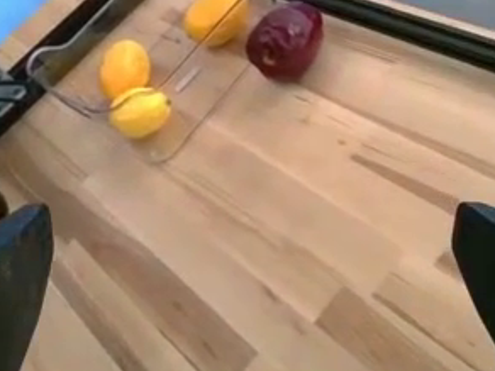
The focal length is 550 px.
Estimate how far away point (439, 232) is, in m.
0.427
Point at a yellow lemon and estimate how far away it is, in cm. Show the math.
Location: (214, 21)
Opposite edges: (188, 35), (246, 0)
Span in the image = sqrt((246 - 188)^2 + (35 - 0)^2) = 68 px
Physical span ≈ 7.6 cm
Distance from the camera = focal length * physical span / span in the image = 550 * 7.6 / 68 = 61.5 cm
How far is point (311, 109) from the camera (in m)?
0.545
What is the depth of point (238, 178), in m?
0.530
